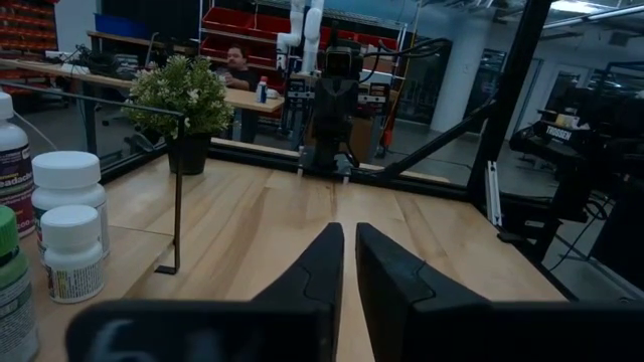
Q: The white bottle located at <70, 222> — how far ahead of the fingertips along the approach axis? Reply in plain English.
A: The forward distance from the fingertips along the tool axis to the white bottle located at <70, 222> is 10.8cm.
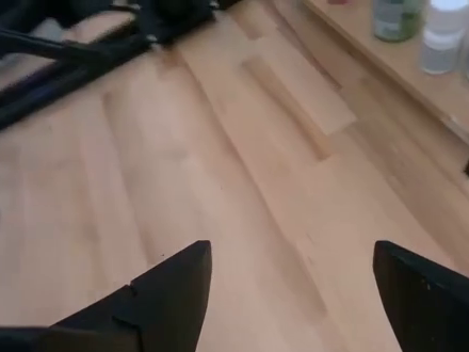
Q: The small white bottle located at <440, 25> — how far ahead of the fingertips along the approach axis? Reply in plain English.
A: The forward distance from the fingertips along the tool axis to the small white bottle located at <440, 25> is 22.6cm.
